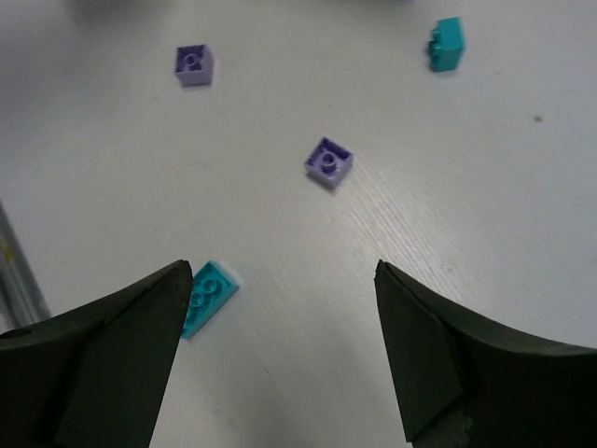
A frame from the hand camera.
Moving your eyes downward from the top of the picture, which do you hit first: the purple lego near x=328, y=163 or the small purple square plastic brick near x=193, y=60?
The small purple square plastic brick
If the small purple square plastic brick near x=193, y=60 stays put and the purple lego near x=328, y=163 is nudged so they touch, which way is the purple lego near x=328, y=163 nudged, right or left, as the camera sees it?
Left
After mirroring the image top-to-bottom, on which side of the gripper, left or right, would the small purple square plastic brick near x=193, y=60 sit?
Left
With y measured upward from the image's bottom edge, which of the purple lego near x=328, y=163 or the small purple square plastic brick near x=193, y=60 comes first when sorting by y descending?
The small purple square plastic brick
